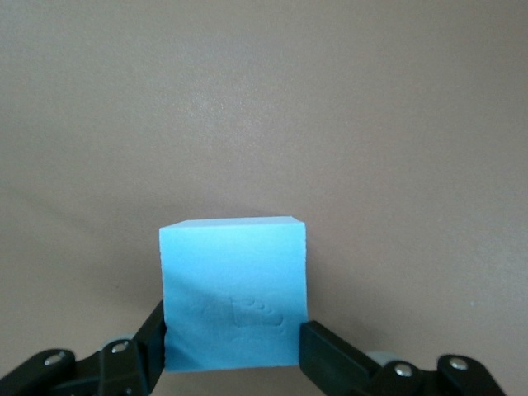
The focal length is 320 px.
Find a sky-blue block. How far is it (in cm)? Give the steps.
Location: (233, 272)
Endpoints: (164, 297), (305, 290)
Span in pixels = √((305 - 164)² + (297 - 290)²) = 141 px
Real span ≈ 6.0 cm
Depth = focal length · real span / span in pixels = 320 · 6.0 / 141 = 13.6 cm
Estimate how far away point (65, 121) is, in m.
0.185
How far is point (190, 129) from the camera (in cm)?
18.7
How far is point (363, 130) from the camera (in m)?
0.191
